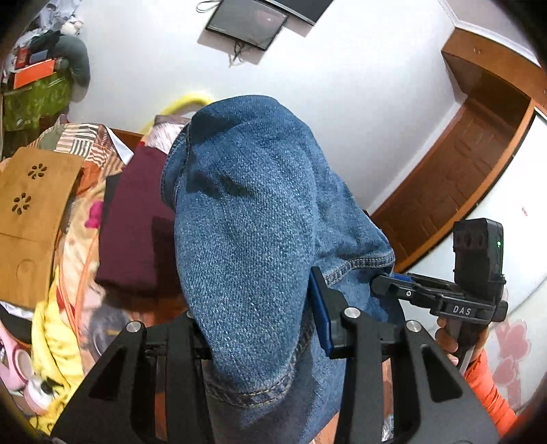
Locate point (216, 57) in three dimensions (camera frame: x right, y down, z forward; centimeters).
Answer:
(-33.6, -96.4, 92.5)

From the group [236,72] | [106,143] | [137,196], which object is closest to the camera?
[137,196]

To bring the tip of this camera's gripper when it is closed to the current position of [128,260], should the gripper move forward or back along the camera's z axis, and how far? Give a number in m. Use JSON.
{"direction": "forward", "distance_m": 0.070}

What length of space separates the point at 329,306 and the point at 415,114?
214.1 centimetres

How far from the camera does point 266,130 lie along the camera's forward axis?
9.9cm

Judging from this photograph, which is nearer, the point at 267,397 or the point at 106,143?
the point at 267,397

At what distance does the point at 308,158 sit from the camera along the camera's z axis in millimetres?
112

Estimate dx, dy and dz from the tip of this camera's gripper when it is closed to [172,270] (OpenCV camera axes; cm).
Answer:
(-12.5, 2.8, 10.3)

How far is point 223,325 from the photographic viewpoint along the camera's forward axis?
0.07 metres

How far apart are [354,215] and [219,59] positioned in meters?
1.29

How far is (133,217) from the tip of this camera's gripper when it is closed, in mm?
216

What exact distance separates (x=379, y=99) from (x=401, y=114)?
12.52 inches

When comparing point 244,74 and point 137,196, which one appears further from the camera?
point 244,74

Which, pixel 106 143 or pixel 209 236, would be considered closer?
pixel 209 236

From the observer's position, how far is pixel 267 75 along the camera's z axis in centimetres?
109.0

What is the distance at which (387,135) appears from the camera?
1595 mm

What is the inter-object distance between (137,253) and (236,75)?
1.25 metres

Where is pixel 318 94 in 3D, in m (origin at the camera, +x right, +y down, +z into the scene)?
(0.315, -0.874, 1.246)

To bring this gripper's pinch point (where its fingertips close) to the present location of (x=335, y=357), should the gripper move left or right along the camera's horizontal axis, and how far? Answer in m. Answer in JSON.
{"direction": "right", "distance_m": 0.023}

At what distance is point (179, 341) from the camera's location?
59 mm

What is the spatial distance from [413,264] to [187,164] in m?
1.53

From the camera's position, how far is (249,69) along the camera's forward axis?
40.79 inches

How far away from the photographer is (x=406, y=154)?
1802 mm

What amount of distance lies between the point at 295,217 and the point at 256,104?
0.221 ft

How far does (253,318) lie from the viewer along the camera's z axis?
0.07 m

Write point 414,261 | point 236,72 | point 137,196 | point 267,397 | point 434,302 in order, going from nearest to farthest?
point 267,397, point 434,302, point 137,196, point 236,72, point 414,261

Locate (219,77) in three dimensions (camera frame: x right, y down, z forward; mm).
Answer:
(-330, -872, 1030)
